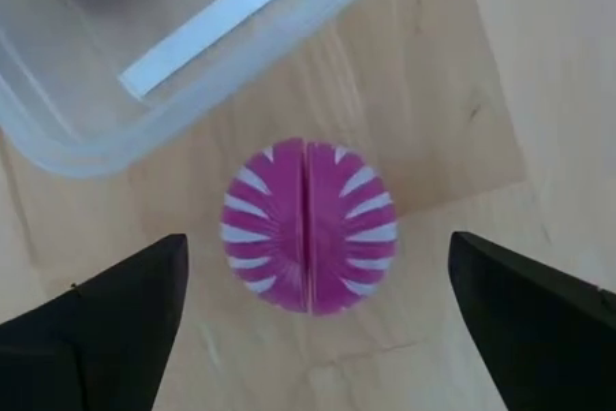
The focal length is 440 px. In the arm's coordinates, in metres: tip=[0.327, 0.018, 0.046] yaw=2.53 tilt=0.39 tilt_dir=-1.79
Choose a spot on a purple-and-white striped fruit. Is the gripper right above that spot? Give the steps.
Purple-and-white striped fruit: pixel (308, 227)
Going straight down, the gripper lands at: (320, 243)
Error right in the image ≈ -0.004 m
Error up in the image ≈ 0.004 m
Image right, in the arm's axes = (cos(yaw), sin(yaw)) = (cos(2.53), sin(2.53)) = (-0.819, 0.574)
Image up, in the arm's axes = (-sin(yaw), cos(yaw)) = (-0.574, -0.819)
Move = error right × image right + error up × image up = -0.004 × (-0.819, 0.574) + 0.004 × (-0.574, -0.819) = (0.001, -0.006) m
Goal = tip + move = (0.327, 0.018) + (0.001, -0.006) = (0.328, 0.012) m
Length of the move = √(0.001² + (-0.006)²) = 0.006 m
Lined up (within 0.02 m)? 0.006 < 0.02, so yes
